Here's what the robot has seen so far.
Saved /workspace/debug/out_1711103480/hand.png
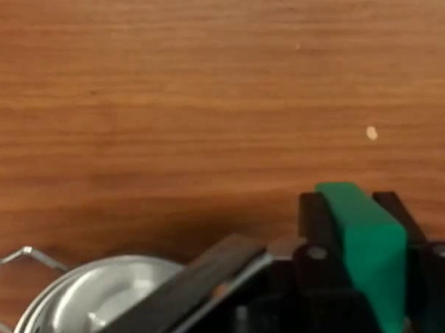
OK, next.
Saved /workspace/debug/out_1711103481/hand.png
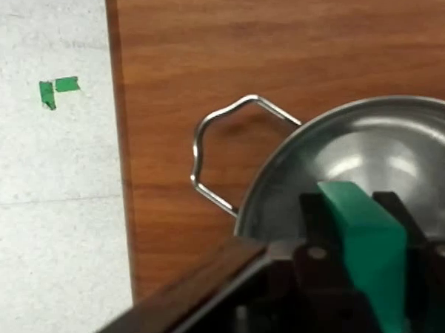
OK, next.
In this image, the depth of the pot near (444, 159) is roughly 17.2 cm.
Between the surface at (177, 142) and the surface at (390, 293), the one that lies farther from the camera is the surface at (177, 142).
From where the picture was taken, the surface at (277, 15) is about 18.7 cm away.
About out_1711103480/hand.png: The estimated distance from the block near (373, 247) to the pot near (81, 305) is 12.4 cm.
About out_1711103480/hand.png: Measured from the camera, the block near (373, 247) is 13.2 cm away.
